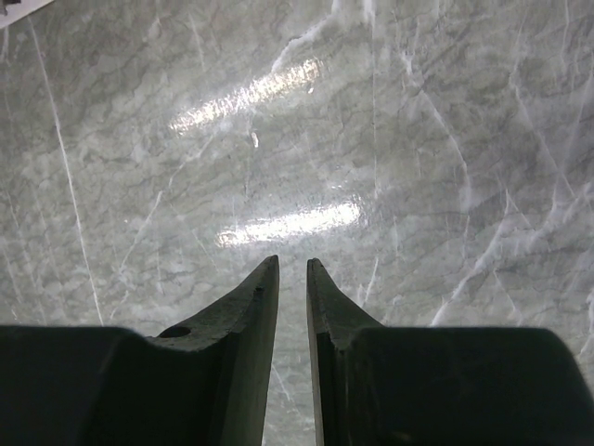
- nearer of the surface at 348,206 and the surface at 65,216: The surface at 348,206
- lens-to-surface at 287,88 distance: 19 cm
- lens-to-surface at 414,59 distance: 17 cm
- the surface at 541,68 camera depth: 16 cm
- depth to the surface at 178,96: 22 cm
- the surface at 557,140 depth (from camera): 16 cm
